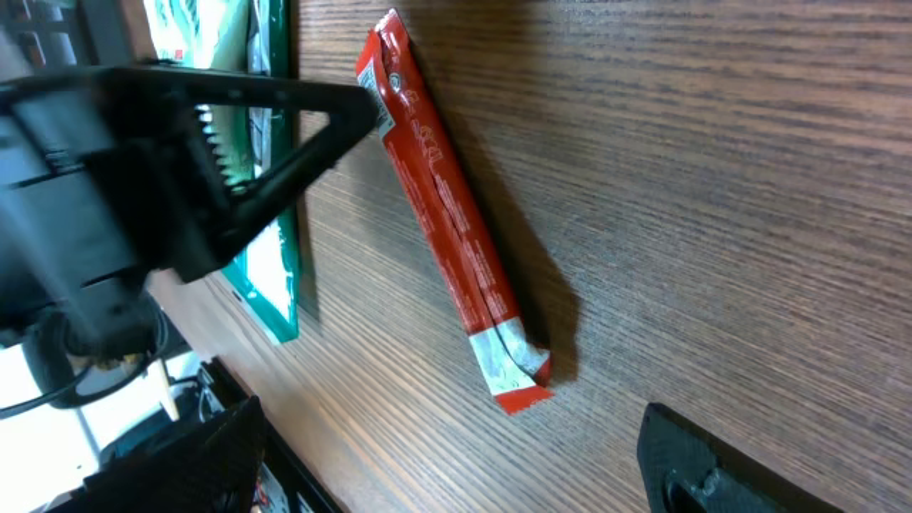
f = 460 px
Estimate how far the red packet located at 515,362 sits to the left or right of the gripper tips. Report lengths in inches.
0.8 right
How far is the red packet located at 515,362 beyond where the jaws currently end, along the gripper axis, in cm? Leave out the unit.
5.3
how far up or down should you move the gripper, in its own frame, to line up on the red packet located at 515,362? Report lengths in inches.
1.0 down
